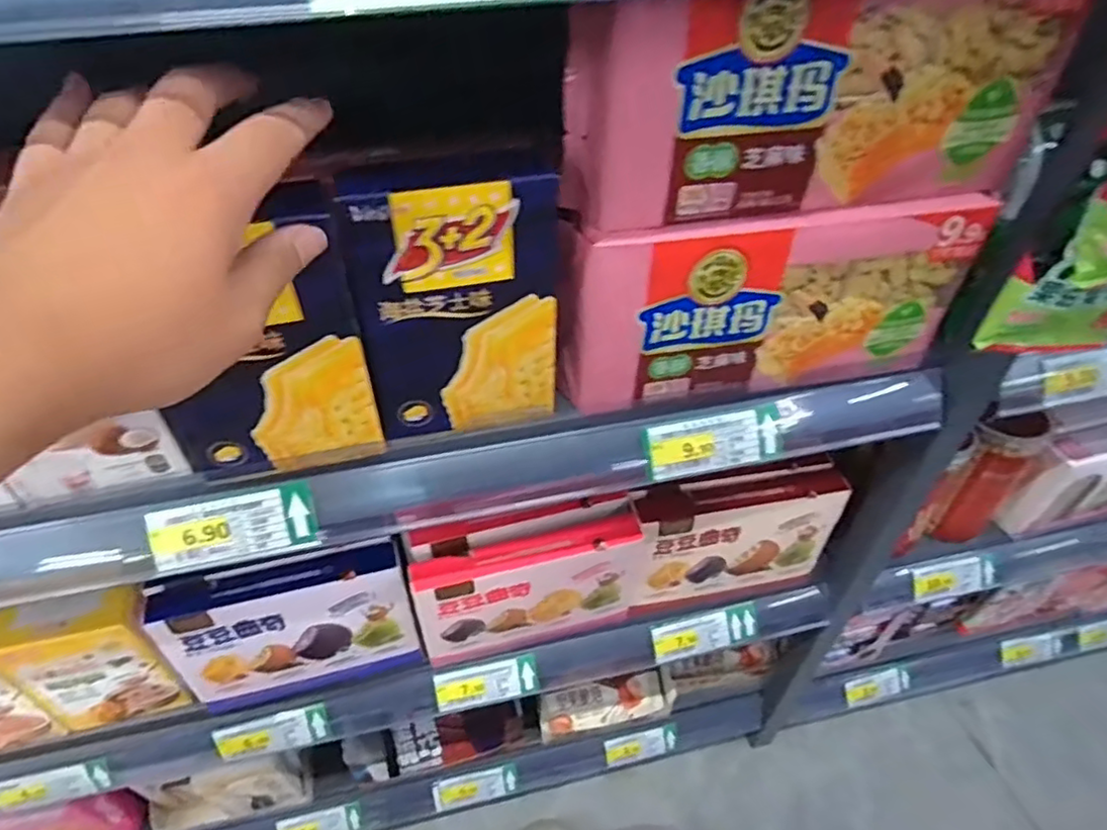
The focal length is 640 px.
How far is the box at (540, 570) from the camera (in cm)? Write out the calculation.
Opposite edges: (412, 602), (646, 553)
True span ≈ 20.3 cm
Span in pixels = √((646 − 412)² + (602 − 553)²) = 239 px
Distance = focal length × true span / span in pixels = 640 × 20.3 / 239 = 54.4 cm
